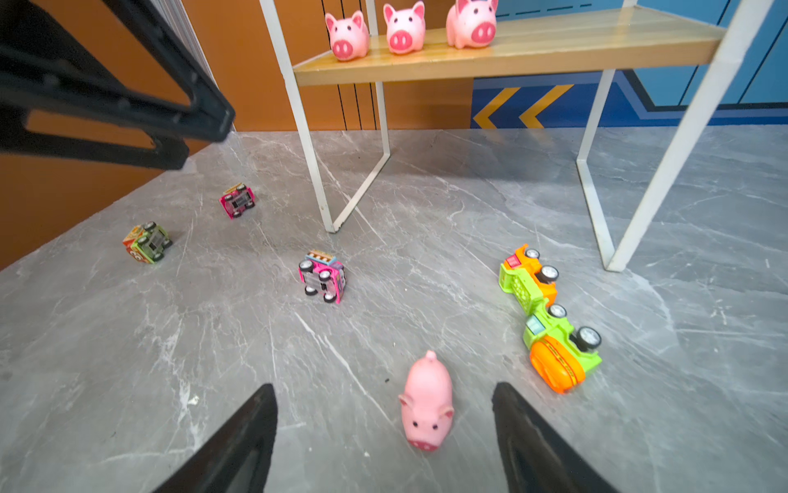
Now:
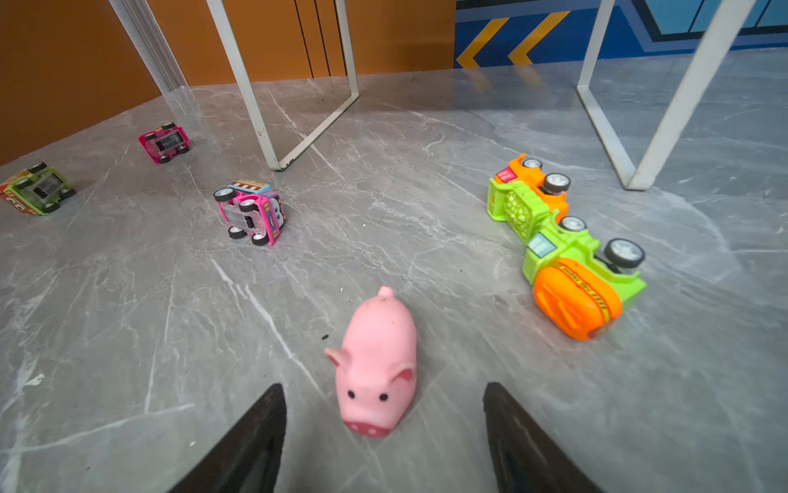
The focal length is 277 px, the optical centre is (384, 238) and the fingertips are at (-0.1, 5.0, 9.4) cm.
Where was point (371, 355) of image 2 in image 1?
[426, 400]
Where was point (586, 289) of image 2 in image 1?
[561, 362]
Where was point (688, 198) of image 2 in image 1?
[651, 281]
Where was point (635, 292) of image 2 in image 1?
[594, 365]
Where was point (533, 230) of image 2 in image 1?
[531, 310]
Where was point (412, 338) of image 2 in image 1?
[450, 388]
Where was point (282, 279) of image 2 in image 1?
[350, 332]
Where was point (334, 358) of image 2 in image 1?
[404, 401]
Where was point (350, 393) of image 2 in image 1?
[414, 423]
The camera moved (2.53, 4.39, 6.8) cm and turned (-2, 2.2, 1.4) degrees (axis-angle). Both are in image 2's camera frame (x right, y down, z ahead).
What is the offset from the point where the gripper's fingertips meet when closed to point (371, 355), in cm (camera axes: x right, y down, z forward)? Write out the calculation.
Same point in image 1: (426, 400)
Lens distortion: small
With the camera's turn undone = (426, 400) rotated by (2, -2.2, -1.4) degrees = (418, 386)
Shift in x = 418 − 371 = 47 px
Pixels from centre = 418 − 384 = 34 px
Depth = (focal length × move right − pixels from centre × move ahead) / shift = (277 × 2.53 − 34 × 6.8) / 47 = (700.81 − 231.2) / 47 = 469.61 / 47 = 10.0 cm
Right of the camera ≈ -0.5 cm
Down from the camera ≈ 4.0 cm
From the fingertips = (right, down, depth) − fingertips = (-0.5, 4.0, 10.0) − (-0.1, 5.0, 9.4) = (-0.4, -1.0, 0.6) cm
If I closed now, would that point be between the fingertips? maybe
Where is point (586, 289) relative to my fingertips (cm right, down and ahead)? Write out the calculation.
Same point in image 1: (561, 362)
Lens distortion: small, but non-square pixels can throw off triangulation
Depth ≈ 10.8 cm
Right of the camera = (x − centre x) × depth / focal length = (586 − 384) × 10.8 / 277 = 7.9 cm
Down from the camera = (y − centre y) × depth / focal length = (289 − 238) × 10.8 / 277 = 2.0 cm
From the fingertips = (right, down, depth) − fingertips = (7.9, 2.0, 10.8) − (-0.1, 5.0, 9.4) = (8.0, -3.0, 1.4) cm
If I closed now, would that point be between the fingertips? no
